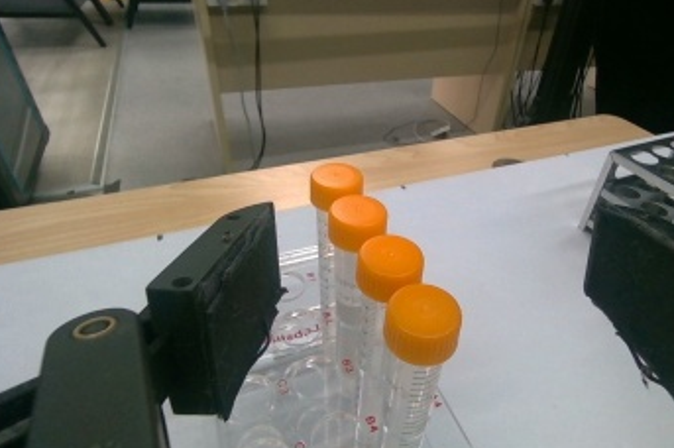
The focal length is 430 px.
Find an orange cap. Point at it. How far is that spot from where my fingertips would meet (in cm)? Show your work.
Where the fingertips would meet: at (426, 229), depth ≈ 11.2 cm
Orange cap: at (421, 325), depth ≈ 11.3 cm
Forward = object depth - fingertip depth = 11.3 - 11.2 = 0.1 cm
Right of the fingertips ≈ -0.1 cm
Down from the fingertips ≈ 2.5 cm
Distance = √(forward² + right² + down²) = √(0.1² + (-0.1)² + 2.5²) = 2.5 cm
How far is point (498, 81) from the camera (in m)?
1.74
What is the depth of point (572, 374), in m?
0.24
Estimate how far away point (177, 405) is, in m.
0.07
